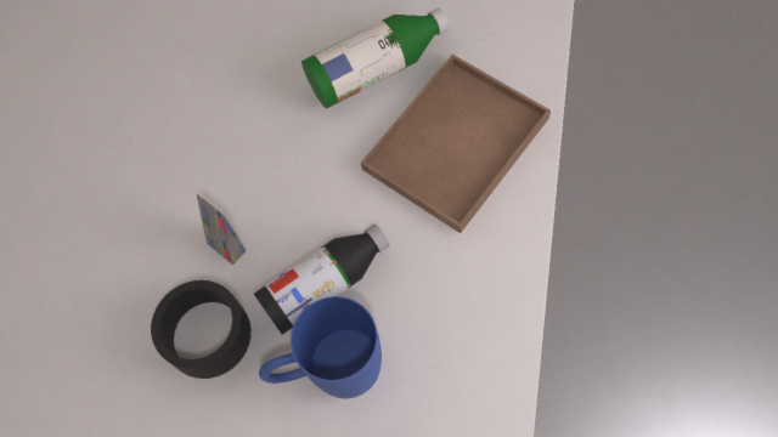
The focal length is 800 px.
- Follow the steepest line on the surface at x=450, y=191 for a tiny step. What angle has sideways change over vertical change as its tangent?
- Around 90°.
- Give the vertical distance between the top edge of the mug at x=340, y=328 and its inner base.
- Around 4 in.
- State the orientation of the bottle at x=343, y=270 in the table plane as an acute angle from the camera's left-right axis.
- Around 36°.
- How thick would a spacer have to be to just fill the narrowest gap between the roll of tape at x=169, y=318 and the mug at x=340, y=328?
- Around 2 in.
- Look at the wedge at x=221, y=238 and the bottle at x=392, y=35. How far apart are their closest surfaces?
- Around 7 in.
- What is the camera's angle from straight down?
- Around 24°.
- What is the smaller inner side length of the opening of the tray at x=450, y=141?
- Around 5 in.
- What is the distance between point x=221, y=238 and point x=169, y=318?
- Around 4 in.
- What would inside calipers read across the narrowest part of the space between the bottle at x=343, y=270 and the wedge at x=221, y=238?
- Around 2 in.
